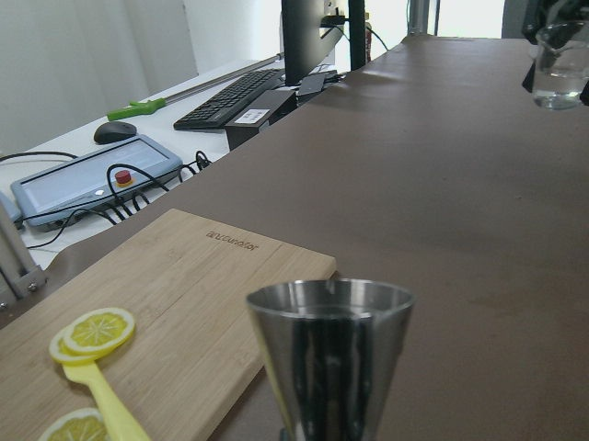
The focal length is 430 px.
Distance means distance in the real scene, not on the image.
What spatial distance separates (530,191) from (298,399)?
0.510 meters

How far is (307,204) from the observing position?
21.93 inches

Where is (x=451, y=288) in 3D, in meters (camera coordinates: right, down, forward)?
(0.149, 0.062, 0.409)

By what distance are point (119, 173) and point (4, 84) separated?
187.3 centimetres

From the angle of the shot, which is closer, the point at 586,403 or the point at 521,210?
the point at 586,403

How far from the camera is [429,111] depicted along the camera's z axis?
2.524ft

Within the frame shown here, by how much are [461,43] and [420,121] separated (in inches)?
21.26

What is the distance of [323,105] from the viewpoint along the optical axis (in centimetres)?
85.3

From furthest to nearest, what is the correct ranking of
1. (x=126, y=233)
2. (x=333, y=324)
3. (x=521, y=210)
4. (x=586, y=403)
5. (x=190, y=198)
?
1. (x=190, y=198)
2. (x=126, y=233)
3. (x=521, y=210)
4. (x=586, y=403)
5. (x=333, y=324)

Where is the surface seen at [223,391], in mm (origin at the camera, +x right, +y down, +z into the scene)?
(-54, 127, 321)

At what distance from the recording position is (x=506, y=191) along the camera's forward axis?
0.533 meters

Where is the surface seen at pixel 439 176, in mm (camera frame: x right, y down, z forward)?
(195, -63, 579)

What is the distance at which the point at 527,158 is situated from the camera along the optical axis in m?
0.596

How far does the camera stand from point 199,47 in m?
2.190

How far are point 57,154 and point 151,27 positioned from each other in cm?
145.8

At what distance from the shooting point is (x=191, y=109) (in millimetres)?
1224

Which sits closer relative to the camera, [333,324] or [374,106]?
[333,324]

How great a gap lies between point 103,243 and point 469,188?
1.517 feet

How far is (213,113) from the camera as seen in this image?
110.1 cm

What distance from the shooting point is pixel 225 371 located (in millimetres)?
336

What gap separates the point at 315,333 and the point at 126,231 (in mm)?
486

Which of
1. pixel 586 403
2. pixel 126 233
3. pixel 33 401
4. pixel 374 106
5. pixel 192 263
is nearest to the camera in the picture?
pixel 586 403

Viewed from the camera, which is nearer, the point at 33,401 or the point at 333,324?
the point at 333,324
